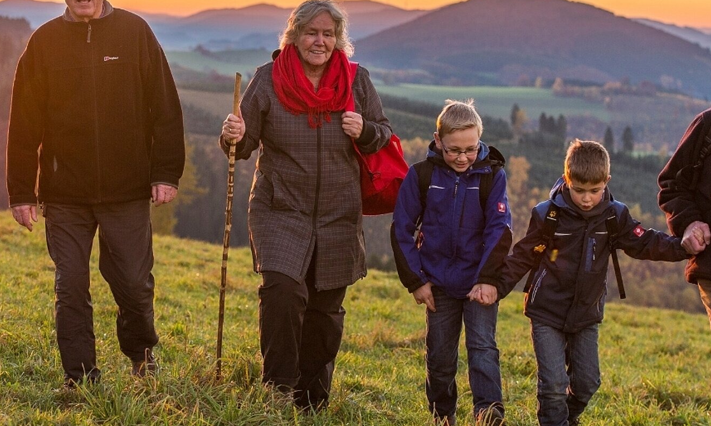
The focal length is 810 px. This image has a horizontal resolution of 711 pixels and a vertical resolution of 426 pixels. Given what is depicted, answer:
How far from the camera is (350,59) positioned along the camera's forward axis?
5.98m

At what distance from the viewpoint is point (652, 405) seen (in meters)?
7.60

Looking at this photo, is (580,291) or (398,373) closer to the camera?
(580,291)

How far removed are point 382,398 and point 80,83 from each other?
3.39 metres

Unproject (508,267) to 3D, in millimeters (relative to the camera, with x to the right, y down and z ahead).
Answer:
(988, 355, 5219)

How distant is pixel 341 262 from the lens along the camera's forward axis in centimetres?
554

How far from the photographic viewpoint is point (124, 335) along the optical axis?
19.2 feet

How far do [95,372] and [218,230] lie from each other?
231 ft

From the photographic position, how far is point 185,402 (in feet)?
16.1

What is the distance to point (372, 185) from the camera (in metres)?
5.66

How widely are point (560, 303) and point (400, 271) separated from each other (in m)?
1.06

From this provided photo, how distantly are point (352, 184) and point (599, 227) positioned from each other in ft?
5.47

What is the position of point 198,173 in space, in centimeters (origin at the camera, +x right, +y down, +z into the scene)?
(-1488, -381, 7725)

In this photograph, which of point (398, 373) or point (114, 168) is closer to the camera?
point (114, 168)

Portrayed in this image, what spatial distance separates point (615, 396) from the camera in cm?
802

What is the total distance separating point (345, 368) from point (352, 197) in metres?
2.78

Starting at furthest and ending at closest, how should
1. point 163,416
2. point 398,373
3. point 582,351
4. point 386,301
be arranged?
point 386,301 > point 398,373 > point 582,351 > point 163,416

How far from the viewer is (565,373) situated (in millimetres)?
5335

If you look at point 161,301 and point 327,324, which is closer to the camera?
point 327,324

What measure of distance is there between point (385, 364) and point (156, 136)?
3738mm

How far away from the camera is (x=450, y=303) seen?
17.9 ft

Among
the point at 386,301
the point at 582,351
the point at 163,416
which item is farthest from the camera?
the point at 386,301

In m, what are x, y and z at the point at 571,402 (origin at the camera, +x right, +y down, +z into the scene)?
(1.47, 1.29, 5.53)
